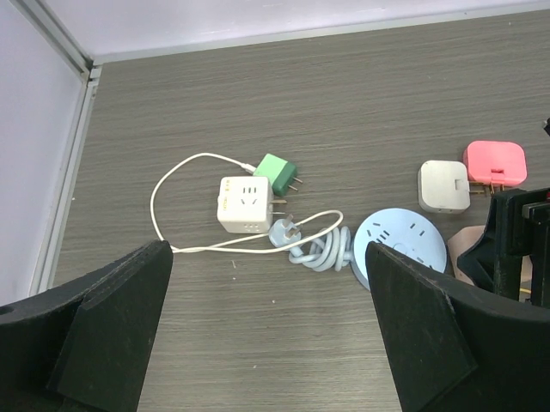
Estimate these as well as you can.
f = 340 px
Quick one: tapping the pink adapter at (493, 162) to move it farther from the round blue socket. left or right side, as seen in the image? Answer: left
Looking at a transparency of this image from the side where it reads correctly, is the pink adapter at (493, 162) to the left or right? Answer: right
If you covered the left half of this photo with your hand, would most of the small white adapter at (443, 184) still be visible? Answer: yes
